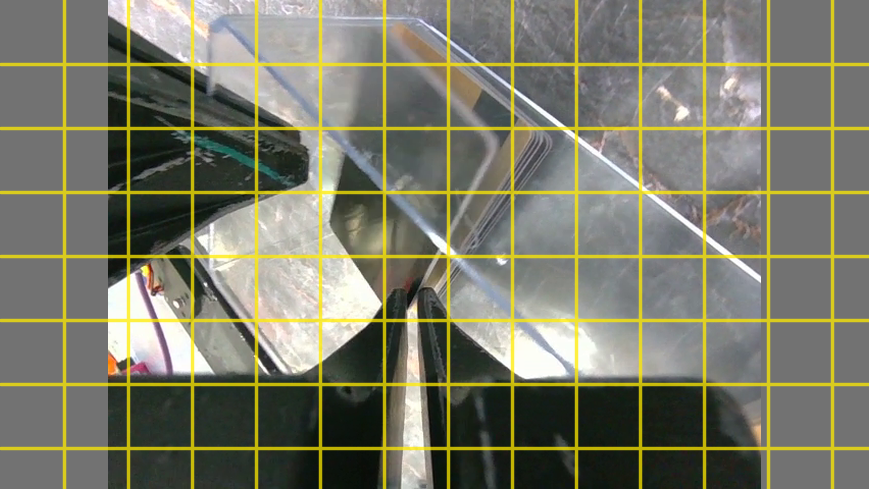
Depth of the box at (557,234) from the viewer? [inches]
5.1 in.
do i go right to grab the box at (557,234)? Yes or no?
yes
